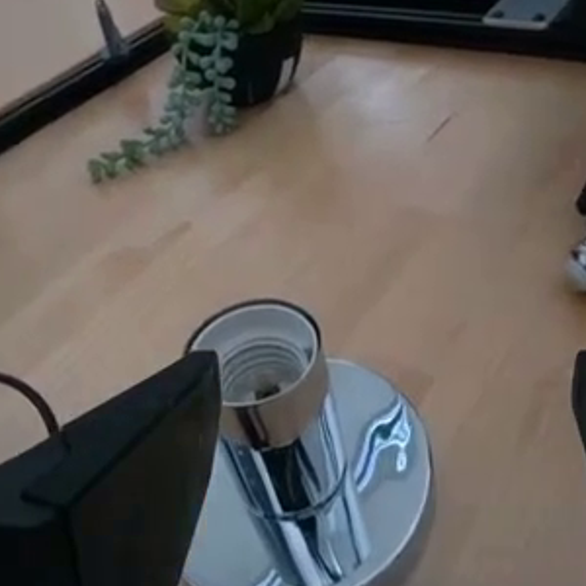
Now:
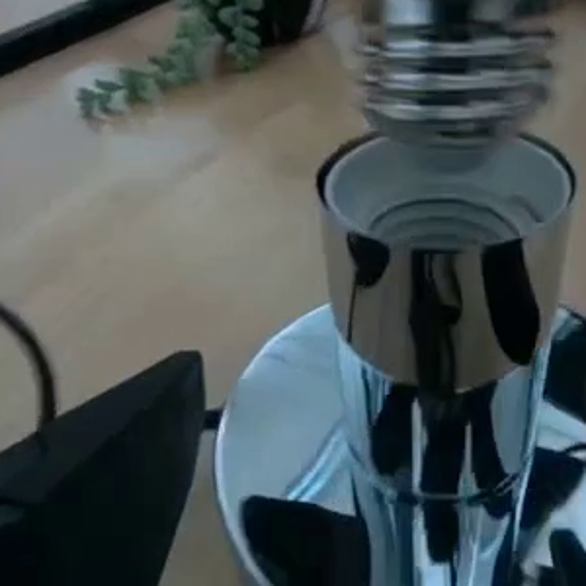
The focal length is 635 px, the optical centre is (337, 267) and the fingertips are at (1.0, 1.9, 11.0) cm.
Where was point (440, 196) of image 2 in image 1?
[262, 343]
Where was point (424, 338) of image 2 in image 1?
[243, 418]
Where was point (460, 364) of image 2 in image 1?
[268, 427]
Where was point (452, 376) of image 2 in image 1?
[266, 435]
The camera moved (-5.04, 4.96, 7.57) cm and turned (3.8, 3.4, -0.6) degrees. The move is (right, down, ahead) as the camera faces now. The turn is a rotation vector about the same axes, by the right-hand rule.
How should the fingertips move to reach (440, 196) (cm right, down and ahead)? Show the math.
Match in image 1: (262, 343)
Lens distortion: small
Without the rotation = (262, 343) rotated by (-3.8, -3.4, 0.6) degrees = (221, 386)
Parallax in x = 221 - 440 = -219 px
Pixels from centre = 221 - 337 = -116 px
Depth = (focal length * move right - pixels from centre * move ahead) / parallax = (635 * (-5.04) - (-116) * 7.57) / (-219) = (-3200.4 - (-878.12)) / (-219) = -2322.28 / (-219) = 10.6 cm
Right of the camera = (x - centre x) * depth / focal length = (440 - 337) * 10.6 / 635 = 1.7 cm
Down from the camera = (y - centre y) * depth / focal length = (196 - 267) * 10.6 / 635 = -1.2 cm
Offset = (right, down, depth) - fingertips = (1.7, -1.2, 10.6) - (1.0, 1.9, 11.0) = (0.7, -3.1, -0.4) cm
Between the fingers? no
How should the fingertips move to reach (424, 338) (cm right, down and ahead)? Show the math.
Match in image 1: (243, 418)
Lens distortion: small
Without the rotation = (243, 418) rotated by (-3.8, -3.4, 0.6) degrees = (200, 464)
Parallax in x = 200 - 424 = -224 px
Pixels from centre = 200 - 337 = -137 px
Depth = (focal length * move right - pixels from centre * move ahead) / parallax = (635 * (-5.04) - (-137) * 7.57) / (-224) = (-3200.4 - (-1037.09)) / (-224) = -2163.31 / (-224) = 9.7 cm
Right of the camera = (x - centre x) * depth / focal length = (424 - 337) * 9.7 / 635 = 1.3 cm
Down from the camera = (y - centre y) * depth / focal length = (338 - 267) * 9.7 / 635 = 1.1 cm
Offset = (right, down, depth) - fingertips = (1.3, 1.1, 9.7) - (1.0, 1.9, 11.0) = (0.3, -0.8, -1.3) cm
Between the fingers? maybe
